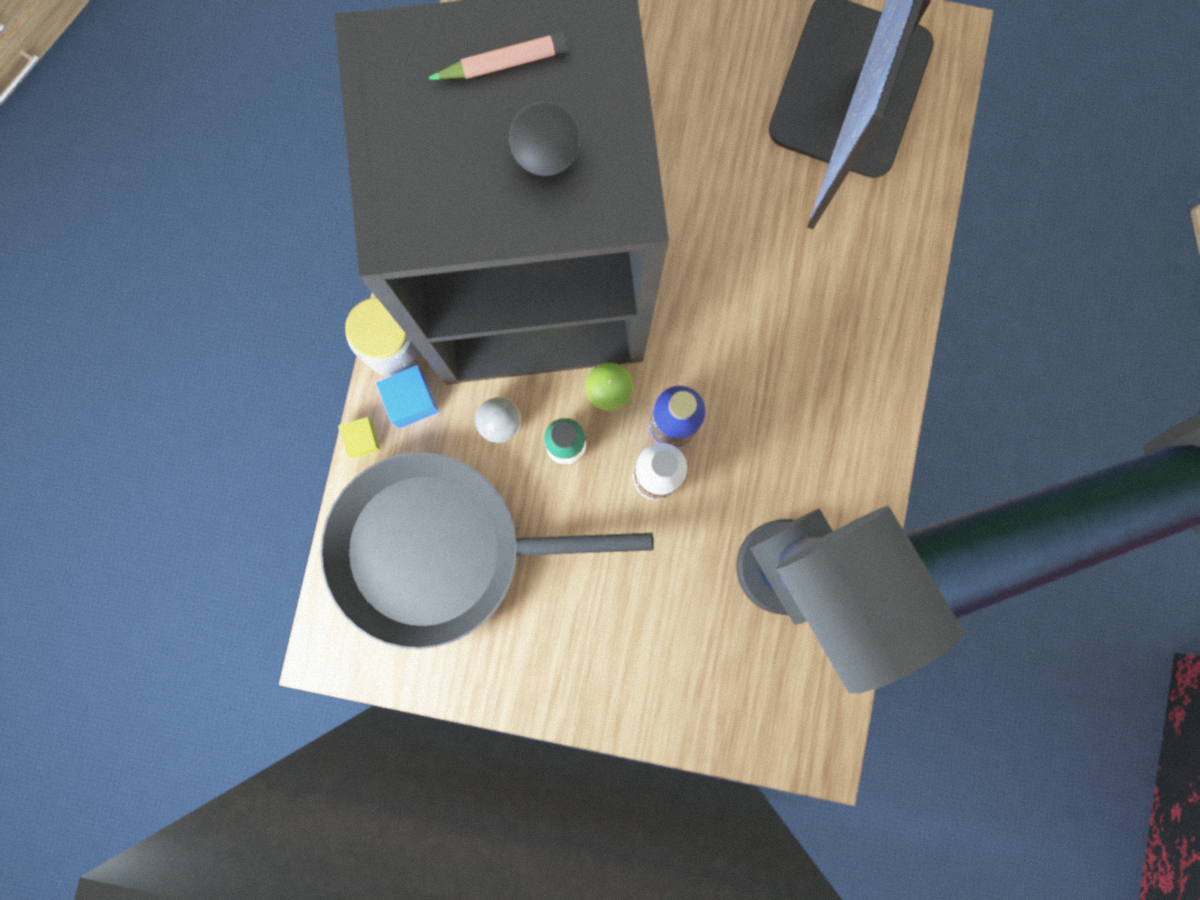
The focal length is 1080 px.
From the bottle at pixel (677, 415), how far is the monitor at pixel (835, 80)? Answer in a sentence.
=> The estimated distance from the monitor at pixel (835, 80) to the bottle at pixel (677, 415) is 1.8 feet.
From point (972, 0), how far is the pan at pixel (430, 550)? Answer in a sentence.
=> The estimated distance from the pan at pixel (430, 550) to point (972, 0) is 5.5 feet.
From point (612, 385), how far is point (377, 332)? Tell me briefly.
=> The estimated distance from point (377, 332) to point (612, 385) is 0.9 feet.
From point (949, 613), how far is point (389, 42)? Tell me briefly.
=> The estimated distance from point (389, 42) to point (949, 613) is 2.1 feet.
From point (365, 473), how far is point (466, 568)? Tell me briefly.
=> The estimated distance from point (466, 568) to point (365, 473) is 0.6 feet.
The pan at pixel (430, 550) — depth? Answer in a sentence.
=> The pan at pixel (430, 550) has a depth from the camera of 4.4 feet.
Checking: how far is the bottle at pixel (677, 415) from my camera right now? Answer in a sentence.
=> The bottle at pixel (677, 415) lies at roughly 4.0 feet from the camera.
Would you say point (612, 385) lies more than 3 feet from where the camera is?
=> yes
